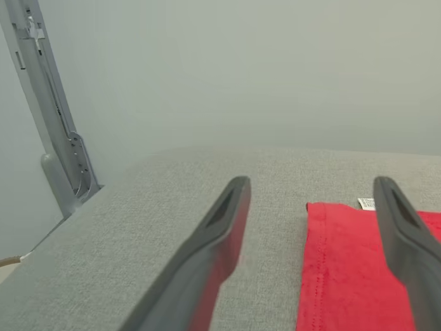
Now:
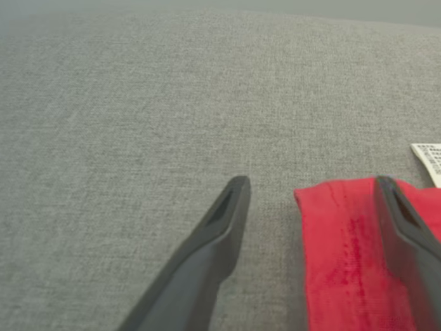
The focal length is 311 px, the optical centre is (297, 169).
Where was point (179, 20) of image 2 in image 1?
[253, 151]
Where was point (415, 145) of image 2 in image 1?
[360, 199]
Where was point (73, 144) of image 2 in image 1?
[216, 198]
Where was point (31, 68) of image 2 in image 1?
[188, 171]
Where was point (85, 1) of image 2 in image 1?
[179, 140]
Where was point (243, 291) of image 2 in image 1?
[287, 240]
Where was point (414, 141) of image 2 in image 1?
[360, 198]
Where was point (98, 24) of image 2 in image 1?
[214, 153]
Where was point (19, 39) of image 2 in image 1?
[176, 159]
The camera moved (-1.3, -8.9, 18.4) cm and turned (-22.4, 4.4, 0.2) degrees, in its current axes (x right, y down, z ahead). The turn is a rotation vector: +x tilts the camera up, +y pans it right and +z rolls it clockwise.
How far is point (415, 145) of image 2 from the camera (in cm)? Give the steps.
In image 1: (360, 199)
Lens distortion: small
With the camera's turn undone = (360, 199) rotated by (22.4, -4.4, -0.2) degrees = (337, 75)
Parallax in x = 337 − 415 = -78 px
Pixels from centre = 337 − 297 = 40 px
Depth = (focal length × move right − pixels from centre × move ahead) ÷ parallax = (311 × (-1.3) − 40 × 18.4) ÷ (-78) = (-404.3 − 736) ÷ (-78) = -1140.3 ÷ (-78) = 14.6 cm
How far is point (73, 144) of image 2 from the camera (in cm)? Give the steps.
In image 1: (216, 198)
Lens distortion: small
With the camera's turn undone = (216, 198) rotated by (22.4, -4.4, -0.2) degrees = (186, 73)
Parallax in x = 186 − 73 = 113 px
Pixels from centre = 186 − 297 = -111 px
Depth = (focal length × move right − pixels from centre × move ahead) ÷ parallax = (311 × (-1.3) − (-111) × 18.4) ÷ 113 = (-404.3 − (-2042.4)) ÷ 113 = 1638.1 ÷ 113 = 14.5 cm
